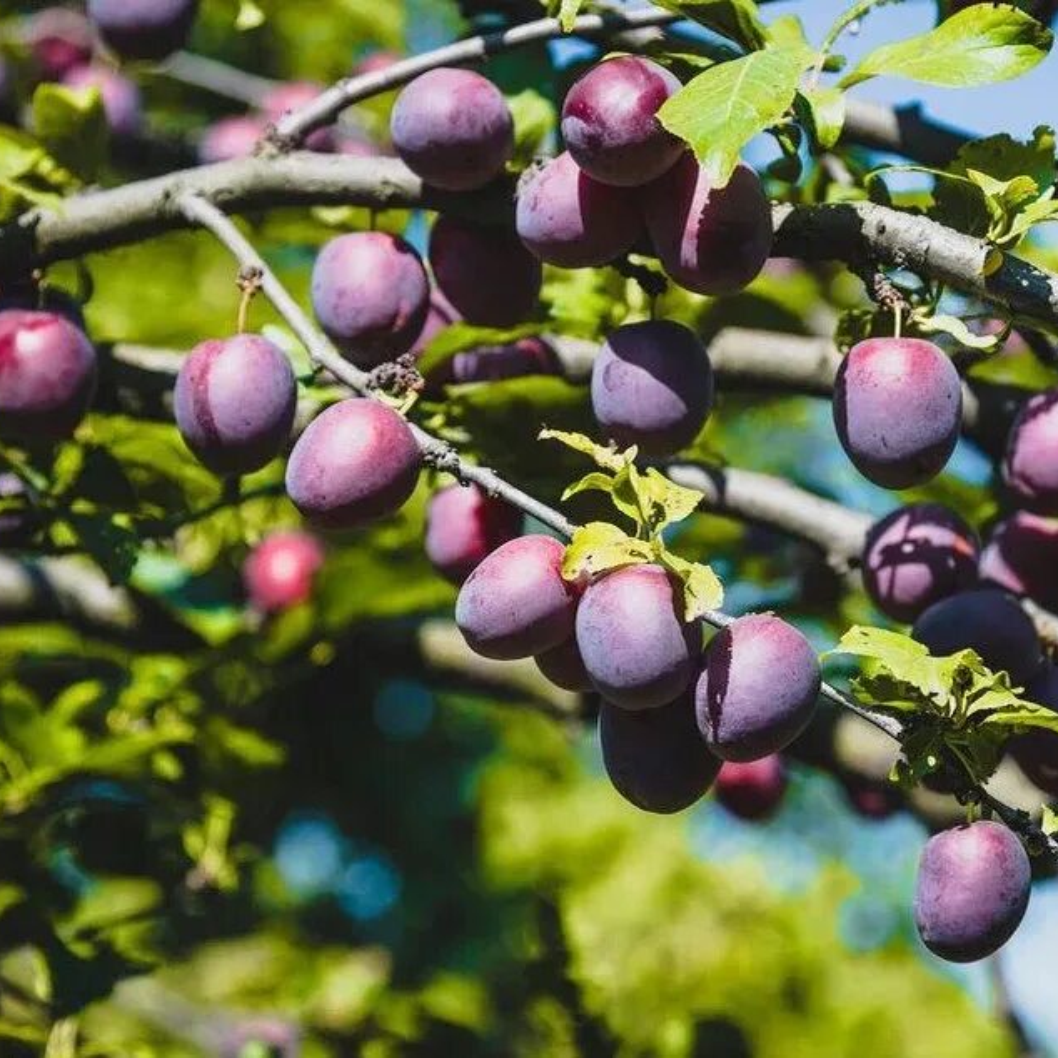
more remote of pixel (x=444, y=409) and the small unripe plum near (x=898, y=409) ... Pixel (x=444, y=409)
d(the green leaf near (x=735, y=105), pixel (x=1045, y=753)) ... 21.5cm
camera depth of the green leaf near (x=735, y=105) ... 63.2cm
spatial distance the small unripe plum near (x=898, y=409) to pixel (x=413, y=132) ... 16.4cm
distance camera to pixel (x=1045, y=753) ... 72.1cm
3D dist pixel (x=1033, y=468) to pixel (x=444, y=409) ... 18.7cm
